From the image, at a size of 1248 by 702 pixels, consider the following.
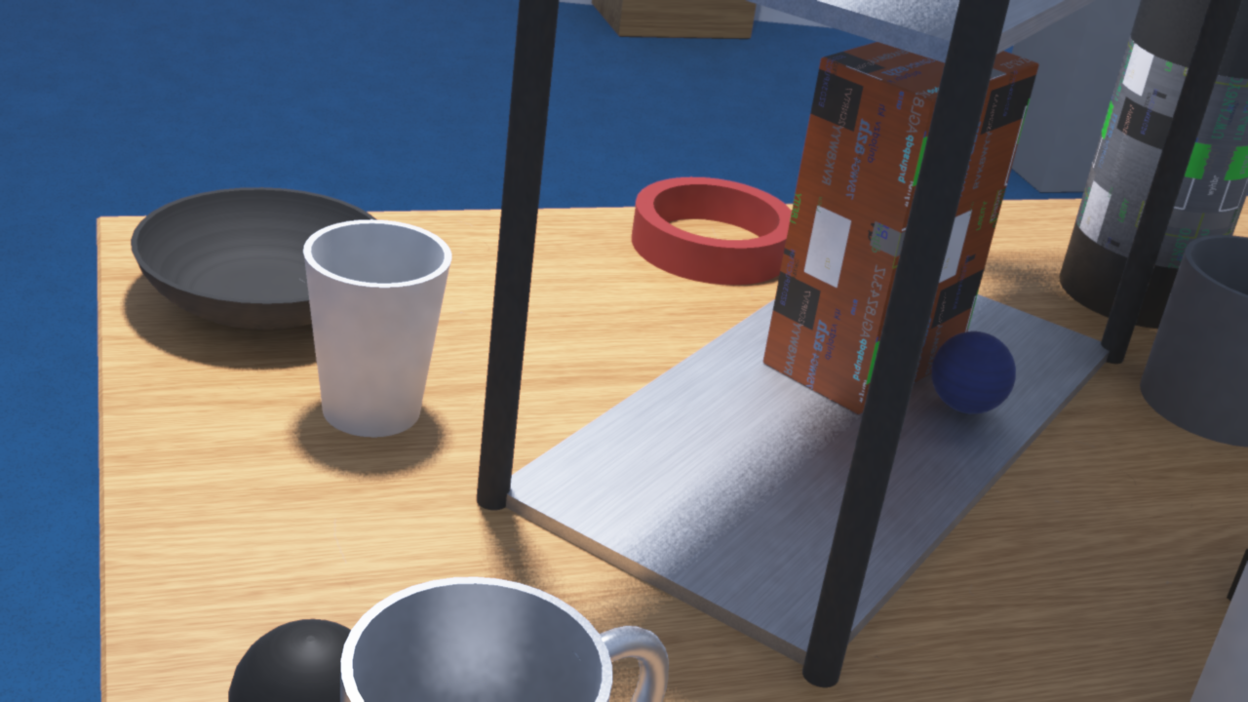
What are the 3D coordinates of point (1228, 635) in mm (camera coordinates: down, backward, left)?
(106, -568, -226)

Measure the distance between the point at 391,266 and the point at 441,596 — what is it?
0.853 ft

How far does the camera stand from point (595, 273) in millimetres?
867

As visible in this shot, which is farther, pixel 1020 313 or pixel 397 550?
pixel 1020 313

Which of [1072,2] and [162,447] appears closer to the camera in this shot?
[1072,2]

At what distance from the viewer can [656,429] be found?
72.0 centimetres

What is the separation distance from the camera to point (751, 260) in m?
0.87

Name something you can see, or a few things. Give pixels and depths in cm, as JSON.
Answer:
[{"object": "ball", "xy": [973, 372], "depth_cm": 74.1}, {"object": "box", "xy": [872, 213], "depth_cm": 71.0}]

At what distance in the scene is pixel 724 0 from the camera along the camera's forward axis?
313.5 centimetres

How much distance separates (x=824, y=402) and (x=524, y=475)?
0.17 m

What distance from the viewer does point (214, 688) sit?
1.801 ft

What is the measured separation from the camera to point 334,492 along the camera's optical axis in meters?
0.66

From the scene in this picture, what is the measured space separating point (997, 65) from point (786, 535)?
250 millimetres

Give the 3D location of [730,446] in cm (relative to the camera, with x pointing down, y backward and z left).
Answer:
(4.5, -71.5, -5.0)

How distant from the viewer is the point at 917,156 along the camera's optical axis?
68.3 centimetres

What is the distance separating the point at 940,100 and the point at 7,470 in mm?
1399

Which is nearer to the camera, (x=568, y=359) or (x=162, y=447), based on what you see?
(x=162, y=447)

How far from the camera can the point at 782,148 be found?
8.829ft
